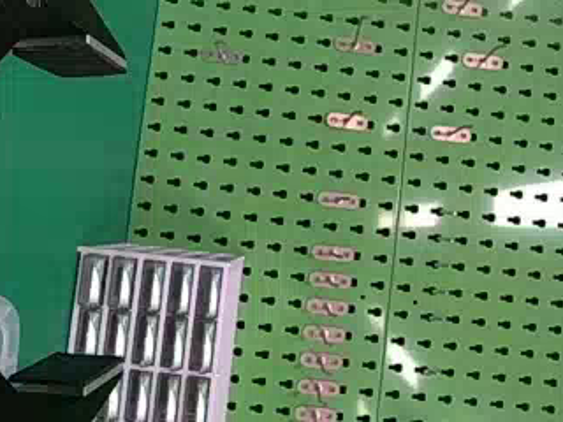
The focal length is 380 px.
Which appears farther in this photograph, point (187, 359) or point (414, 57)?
point (414, 57)

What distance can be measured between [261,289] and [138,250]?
229 millimetres

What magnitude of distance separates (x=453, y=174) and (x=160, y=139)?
557 mm

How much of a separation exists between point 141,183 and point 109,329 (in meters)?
0.28

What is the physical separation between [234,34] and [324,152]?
28.4cm

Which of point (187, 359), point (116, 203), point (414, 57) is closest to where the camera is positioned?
point (187, 359)

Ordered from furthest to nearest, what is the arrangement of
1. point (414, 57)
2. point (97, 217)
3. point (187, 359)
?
point (414, 57) → point (97, 217) → point (187, 359)

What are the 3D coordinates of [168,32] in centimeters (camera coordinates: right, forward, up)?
(-21.5, 73.8, 34.1)

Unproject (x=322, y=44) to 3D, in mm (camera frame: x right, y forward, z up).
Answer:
(82, 739, 325)

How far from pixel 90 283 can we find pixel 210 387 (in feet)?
0.74

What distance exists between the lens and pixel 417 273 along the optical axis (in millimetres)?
698

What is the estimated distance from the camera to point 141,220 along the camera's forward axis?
72.4 centimetres

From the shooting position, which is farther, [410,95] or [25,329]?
[410,95]

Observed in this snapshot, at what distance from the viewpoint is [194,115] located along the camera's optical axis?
72.9cm

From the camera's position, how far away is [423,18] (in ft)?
2.35

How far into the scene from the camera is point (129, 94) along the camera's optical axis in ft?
2.20

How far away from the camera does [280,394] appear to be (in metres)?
0.70

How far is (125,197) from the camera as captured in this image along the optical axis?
701mm

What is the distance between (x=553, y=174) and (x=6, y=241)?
0.87 metres

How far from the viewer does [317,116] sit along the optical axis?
725 millimetres

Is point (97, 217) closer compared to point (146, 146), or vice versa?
point (97, 217)

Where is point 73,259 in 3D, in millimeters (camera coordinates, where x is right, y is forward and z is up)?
(-298, 564, -70)

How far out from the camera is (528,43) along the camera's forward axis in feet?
2.34
